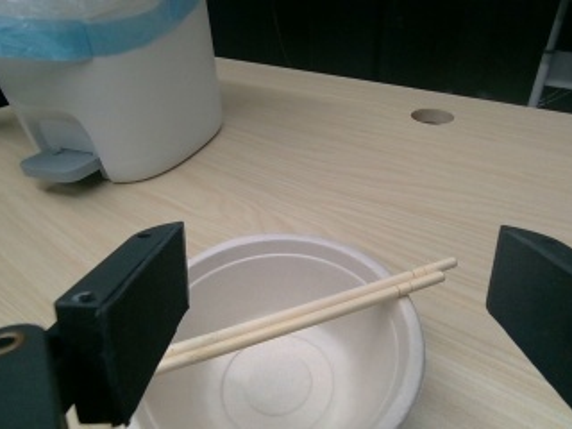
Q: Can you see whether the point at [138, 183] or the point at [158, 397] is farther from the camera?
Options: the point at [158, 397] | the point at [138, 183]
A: the point at [138, 183]
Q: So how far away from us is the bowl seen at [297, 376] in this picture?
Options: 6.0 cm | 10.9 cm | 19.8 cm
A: 19.8 cm
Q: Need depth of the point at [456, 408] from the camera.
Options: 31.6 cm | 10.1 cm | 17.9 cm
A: 17.9 cm
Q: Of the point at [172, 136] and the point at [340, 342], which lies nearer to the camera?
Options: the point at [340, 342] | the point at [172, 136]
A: the point at [340, 342]
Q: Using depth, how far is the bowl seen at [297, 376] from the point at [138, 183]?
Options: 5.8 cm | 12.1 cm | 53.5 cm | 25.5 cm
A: 25.5 cm
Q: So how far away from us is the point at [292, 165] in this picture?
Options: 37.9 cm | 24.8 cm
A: 37.9 cm
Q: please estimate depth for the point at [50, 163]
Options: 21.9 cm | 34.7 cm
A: 34.7 cm
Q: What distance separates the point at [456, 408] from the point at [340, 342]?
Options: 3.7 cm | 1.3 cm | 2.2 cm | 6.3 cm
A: 6.3 cm
